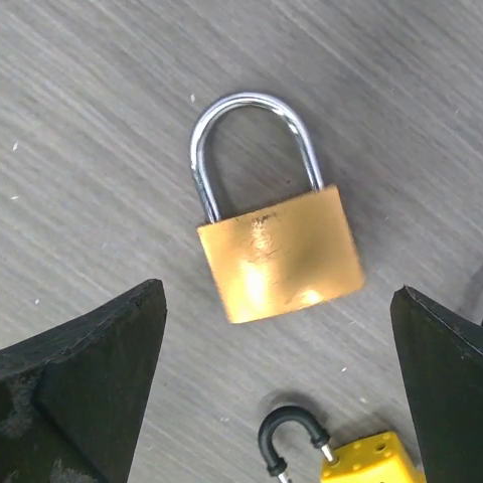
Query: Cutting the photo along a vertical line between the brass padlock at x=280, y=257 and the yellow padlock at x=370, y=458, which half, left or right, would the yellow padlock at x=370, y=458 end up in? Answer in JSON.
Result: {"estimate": "right"}
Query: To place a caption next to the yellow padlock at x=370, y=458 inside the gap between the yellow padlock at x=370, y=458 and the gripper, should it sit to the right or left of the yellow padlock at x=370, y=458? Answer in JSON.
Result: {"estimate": "left"}
